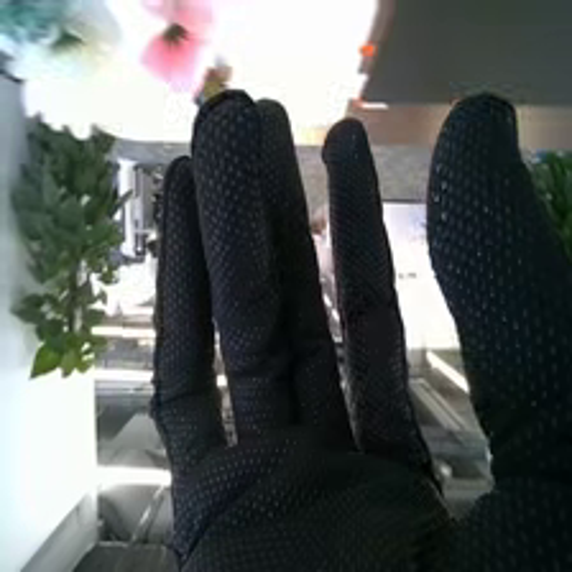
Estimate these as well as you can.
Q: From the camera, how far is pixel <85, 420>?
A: I'd say 3.12 metres.
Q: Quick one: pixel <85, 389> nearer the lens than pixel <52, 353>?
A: No
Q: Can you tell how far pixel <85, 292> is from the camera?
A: Its depth is about 2.77 metres.
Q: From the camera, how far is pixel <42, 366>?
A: About 2.56 metres from the camera.
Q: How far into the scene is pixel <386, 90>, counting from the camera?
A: 0.27 metres from the camera.
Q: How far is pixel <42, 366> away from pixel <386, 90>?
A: About 3.29 metres.
